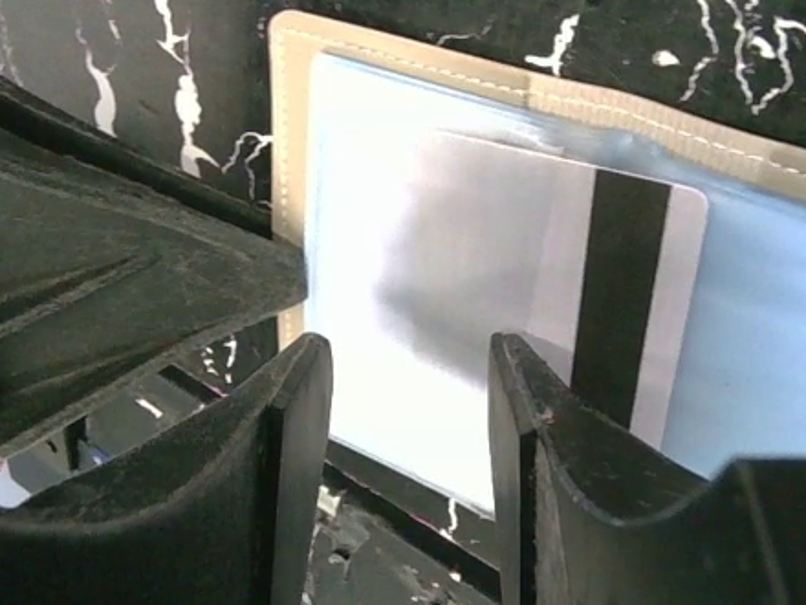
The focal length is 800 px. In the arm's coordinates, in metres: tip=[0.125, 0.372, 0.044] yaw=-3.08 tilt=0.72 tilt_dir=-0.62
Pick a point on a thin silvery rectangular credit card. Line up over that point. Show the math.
Thin silvery rectangular credit card: pixel (486, 239)
Where the gripper would land: (469, 301)
Error right in the image ≈ 0.003 m
Error up in the image ≈ 0.015 m
Image right, in the arm's axes = (cos(yaw), sin(yaw)) = (cos(-3.08), sin(-3.08)) = (-0.998, -0.062)
Image up, in the arm's axes = (-sin(yaw), cos(yaw)) = (0.062, -0.998)
Move = error right × image right + error up × image up = 0.003 × (-0.998, -0.062) + 0.015 × (0.062, -0.998) = (-0.002, -0.015) m
Goal = tip + move = (0.125, 0.372) + (-0.002, -0.015) = (0.123, 0.357) m
Distance to move = √((-0.002)² + (-0.015)²) = 0.015 m
Already lined up (within 0.02 m)? 0.015 < 0.02, so yes
